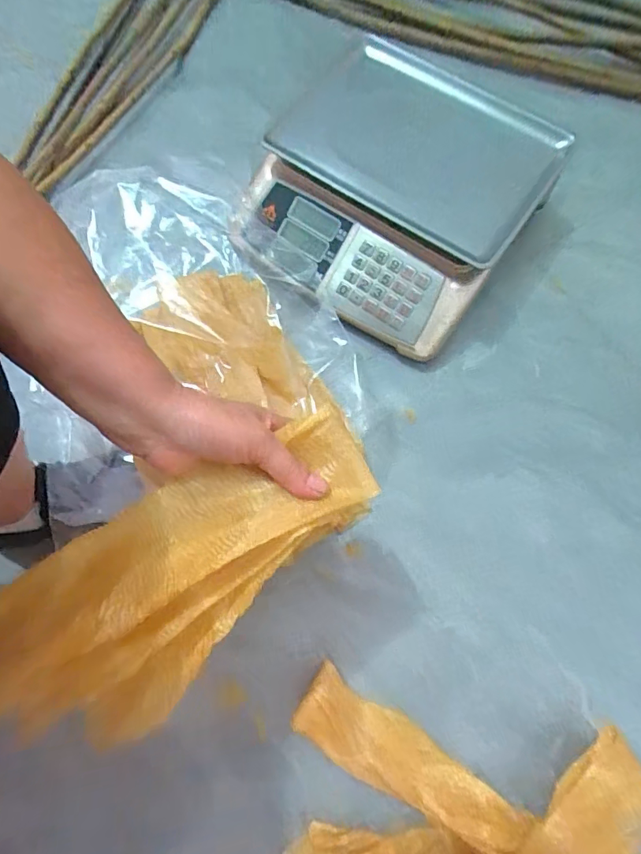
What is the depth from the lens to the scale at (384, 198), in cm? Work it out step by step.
Edge pixels: (488, 92), (337, 314)
Actual size across the line of sight ≈ 35.0 cm
Size in the image = √((488 - 337)² + (314 - 92)²) = 268 px
Focal length ≈ 440 px
Distance from the camera = focal length · actual size / size in the image = 440 · 35.0 / 268 = 57.5 cm
